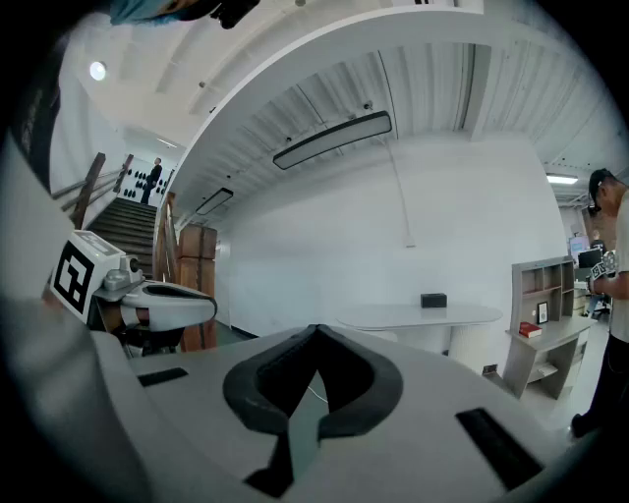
Operator: Is the distance from the camera to pixel column 313, row 388 greater than the distance to pixel column 231, row 160?
Robot: no
Operator: the depth at pixel column 398, row 307? (in mm) A rough figure will do.
Robot: 1156
Operator: I want to know how far pixel column 325, row 204 is from the camera. (in mm) A rough figure will do.
Robot: 1780
Operator: Could you check if pixel column 220, row 155 is closer to the camera than 1200 mm?
Robot: no
Operator: Any idea how far pixel column 325, row 204 is from pixel column 398, row 307? (in mm) A rough figure will do.
Robot: 1376
Operator: distance from camera to pixel column 447, row 251? (in mm) A rough figure will do.
Robot: 1086
